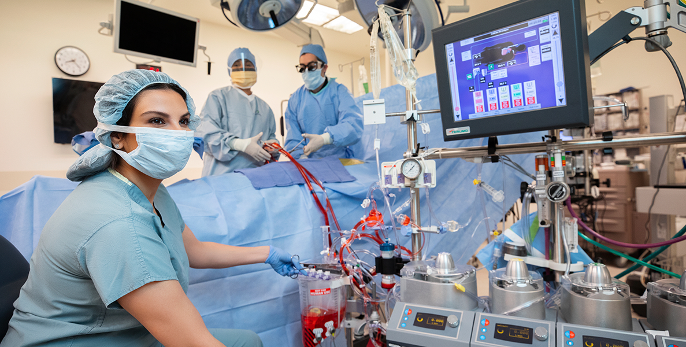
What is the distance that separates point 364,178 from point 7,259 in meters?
1.51

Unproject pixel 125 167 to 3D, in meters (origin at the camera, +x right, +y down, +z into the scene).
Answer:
(-0.55, -0.02, 0.97)

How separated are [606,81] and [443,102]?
17.6ft

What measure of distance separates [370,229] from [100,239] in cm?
97

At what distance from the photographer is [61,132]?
11.8 feet

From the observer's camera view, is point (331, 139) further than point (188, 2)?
No

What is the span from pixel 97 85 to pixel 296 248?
3286 millimetres

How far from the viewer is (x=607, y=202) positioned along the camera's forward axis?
415 cm

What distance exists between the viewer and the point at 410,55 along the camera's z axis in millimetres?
1353

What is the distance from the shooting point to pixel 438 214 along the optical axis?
2043 millimetres

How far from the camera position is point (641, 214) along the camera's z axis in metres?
3.82

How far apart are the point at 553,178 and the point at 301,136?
68.7 inches

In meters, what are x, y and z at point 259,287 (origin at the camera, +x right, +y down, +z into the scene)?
(-0.34, 0.47, 1.57)

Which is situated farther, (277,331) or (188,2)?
(188,2)

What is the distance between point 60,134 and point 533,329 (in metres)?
4.18

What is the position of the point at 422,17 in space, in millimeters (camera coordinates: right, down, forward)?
(358, -705, 1722)

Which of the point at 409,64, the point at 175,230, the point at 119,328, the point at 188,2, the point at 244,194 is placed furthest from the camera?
the point at 188,2

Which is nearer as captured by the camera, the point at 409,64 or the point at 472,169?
the point at 409,64

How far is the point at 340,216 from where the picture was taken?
190 cm

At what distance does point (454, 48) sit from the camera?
48.1 inches

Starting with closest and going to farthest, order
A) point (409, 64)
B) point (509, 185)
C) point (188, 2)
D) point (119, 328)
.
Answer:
point (119, 328), point (409, 64), point (509, 185), point (188, 2)

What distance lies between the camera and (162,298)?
2.58ft

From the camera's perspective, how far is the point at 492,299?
42.5 inches
